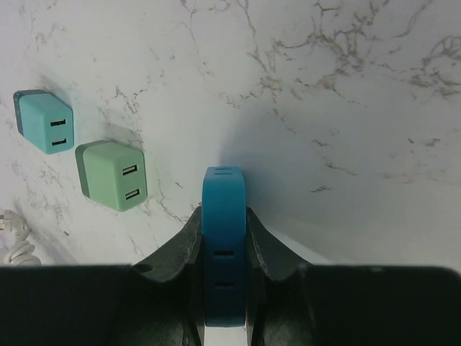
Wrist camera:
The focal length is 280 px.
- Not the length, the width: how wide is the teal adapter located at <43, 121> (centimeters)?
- 4.8 cm
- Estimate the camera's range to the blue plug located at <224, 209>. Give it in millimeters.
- 109 mm
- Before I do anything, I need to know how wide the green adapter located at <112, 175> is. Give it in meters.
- 0.048 m
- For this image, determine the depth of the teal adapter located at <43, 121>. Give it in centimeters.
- 21.9 cm
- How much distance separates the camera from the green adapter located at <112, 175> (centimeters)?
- 18.0 cm
